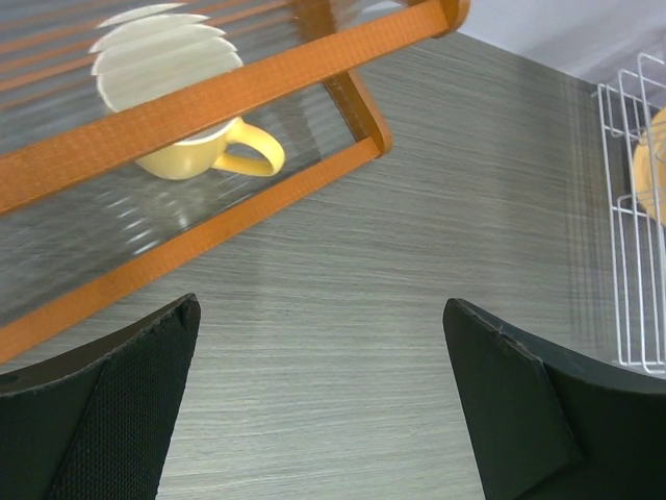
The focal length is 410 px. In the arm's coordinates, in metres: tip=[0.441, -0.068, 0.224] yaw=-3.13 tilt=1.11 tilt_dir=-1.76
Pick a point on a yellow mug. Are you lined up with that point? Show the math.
Yellow mug: at (199, 156)
Spot straight below the gripper: (232, 320)
Gap right in the image ≈ -0.040 m
Gap up in the image ≈ 0.099 m
Image right, in the arm's axes = (cos(yaw), sin(yaw)) = (cos(-3.13), sin(-3.13)) = (-1.000, -0.012)
Image up, in the arm's axes = (-sin(yaw), cos(yaw)) = (0.012, -1.000)
Move = gap right × image right + gap up × image up = -0.040 × (-1.000, -0.012) + 0.099 × (0.012, -1.000) = (0.041, -0.099) m
Target = tip + move = (0.441, -0.068) + (0.041, -0.099) = (0.482, -0.167) m
Length of the move = √(0.041² + (-0.099)²) = 0.107 m
Lined up (within 0.02 m)? 0.107 ≥ 0.02, so no
